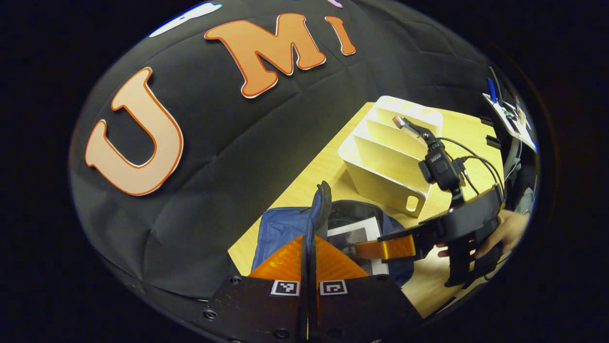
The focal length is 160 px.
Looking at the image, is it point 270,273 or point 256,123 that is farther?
point 256,123

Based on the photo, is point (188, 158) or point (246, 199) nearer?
point (188, 158)

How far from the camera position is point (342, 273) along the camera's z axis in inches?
2.89

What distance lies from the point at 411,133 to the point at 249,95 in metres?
0.38

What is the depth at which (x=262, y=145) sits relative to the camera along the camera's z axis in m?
0.45

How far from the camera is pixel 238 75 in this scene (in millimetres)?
288

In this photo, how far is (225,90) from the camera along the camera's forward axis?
28.9 cm

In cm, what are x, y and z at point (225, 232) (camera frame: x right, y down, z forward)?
(-29.2, 25.6, 48.4)

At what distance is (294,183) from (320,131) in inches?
10.57

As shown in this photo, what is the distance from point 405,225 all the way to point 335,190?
26.8cm

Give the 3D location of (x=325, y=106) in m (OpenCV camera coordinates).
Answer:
(0.083, -0.296, 0.568)

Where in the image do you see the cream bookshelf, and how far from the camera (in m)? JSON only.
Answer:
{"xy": [389, 156], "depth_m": 0.372}

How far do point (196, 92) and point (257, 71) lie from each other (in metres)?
0.17

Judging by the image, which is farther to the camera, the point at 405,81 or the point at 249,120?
the point at 405,81

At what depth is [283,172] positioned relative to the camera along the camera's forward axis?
0.57 metres

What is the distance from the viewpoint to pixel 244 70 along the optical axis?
288 mm

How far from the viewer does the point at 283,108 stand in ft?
1.45

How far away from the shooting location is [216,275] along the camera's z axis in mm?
457

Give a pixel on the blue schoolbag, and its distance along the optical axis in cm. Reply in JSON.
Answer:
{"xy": [284, 227], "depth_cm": 37.7}

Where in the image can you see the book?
(354,237)
